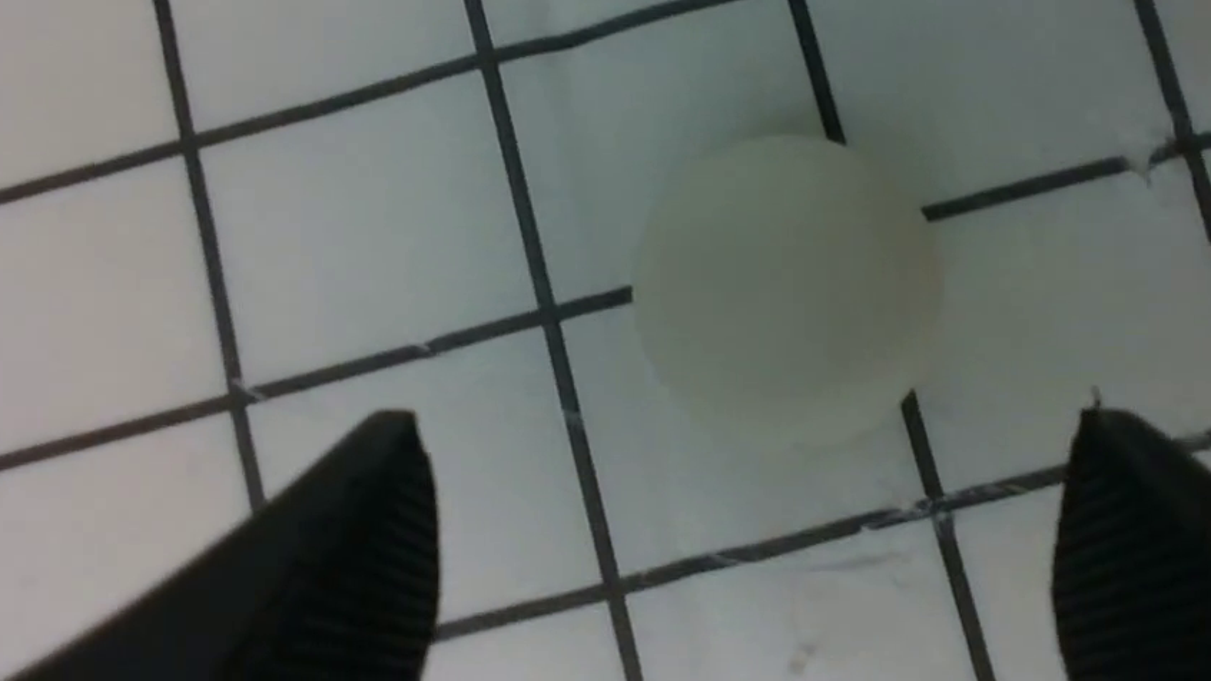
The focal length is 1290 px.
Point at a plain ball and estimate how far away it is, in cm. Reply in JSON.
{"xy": [786, 253], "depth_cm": 17.4}
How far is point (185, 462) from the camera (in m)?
0.190
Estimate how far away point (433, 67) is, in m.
0.194
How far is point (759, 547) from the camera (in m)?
0.181
